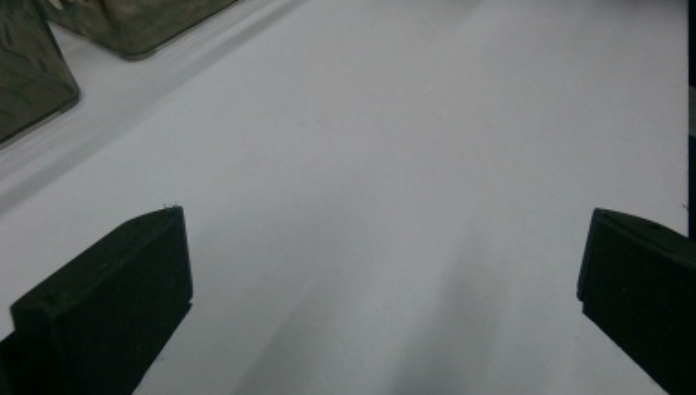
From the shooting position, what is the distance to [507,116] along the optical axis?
0.211m

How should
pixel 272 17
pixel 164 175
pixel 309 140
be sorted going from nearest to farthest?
pixel 164 175 → pixel 309 140 → pixel 272 17

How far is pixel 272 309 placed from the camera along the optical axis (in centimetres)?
13.4

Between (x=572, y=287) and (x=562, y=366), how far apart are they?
0.032m

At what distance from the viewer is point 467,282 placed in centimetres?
14.8

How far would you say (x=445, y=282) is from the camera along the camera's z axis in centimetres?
14.7

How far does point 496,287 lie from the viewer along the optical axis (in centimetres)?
14.8

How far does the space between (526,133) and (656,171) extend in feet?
0.213

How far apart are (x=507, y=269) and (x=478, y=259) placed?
0.012m

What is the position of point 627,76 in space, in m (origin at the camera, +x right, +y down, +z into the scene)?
(0.175, -0.076, 0.246)

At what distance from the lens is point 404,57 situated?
23.5cm

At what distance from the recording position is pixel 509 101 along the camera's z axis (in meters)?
0.219

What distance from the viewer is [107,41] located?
0.203 metres

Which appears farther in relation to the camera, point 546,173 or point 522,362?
point 546,173

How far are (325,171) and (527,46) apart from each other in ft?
0.574

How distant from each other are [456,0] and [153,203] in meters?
0.251

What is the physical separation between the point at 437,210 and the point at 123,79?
0.543ft

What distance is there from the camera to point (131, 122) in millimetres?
181

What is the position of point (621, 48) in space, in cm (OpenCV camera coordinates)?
(18.6, -10.1, 26.7)

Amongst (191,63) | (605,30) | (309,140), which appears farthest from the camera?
(605,30)

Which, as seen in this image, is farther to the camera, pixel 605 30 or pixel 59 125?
pixel 605 30

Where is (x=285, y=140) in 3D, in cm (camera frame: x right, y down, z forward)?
(-2.9, -2.6, 18.3)

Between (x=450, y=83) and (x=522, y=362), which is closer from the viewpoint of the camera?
(x=522, y=362)
